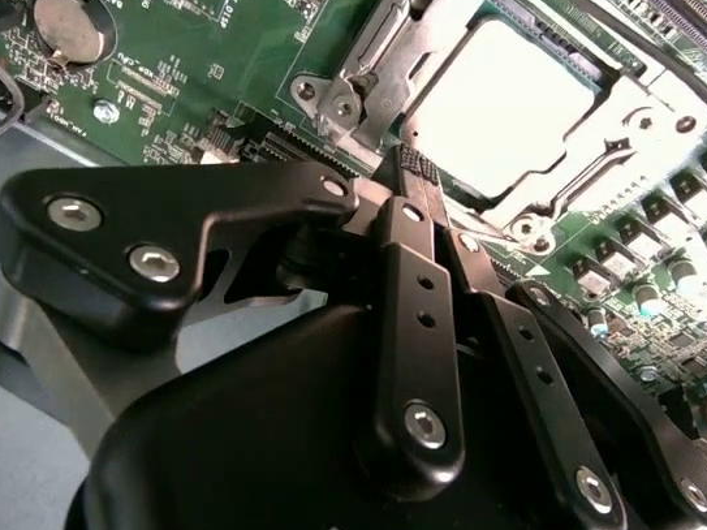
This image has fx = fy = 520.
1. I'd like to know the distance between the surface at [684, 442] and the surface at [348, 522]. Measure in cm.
7.7
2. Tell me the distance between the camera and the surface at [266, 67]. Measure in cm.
15.6
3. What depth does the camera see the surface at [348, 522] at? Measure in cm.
6.0
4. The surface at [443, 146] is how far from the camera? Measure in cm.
15.4
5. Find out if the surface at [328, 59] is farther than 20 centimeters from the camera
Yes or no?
No
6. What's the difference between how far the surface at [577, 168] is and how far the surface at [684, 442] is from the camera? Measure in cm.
5.5
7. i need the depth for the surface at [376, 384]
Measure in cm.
7.2
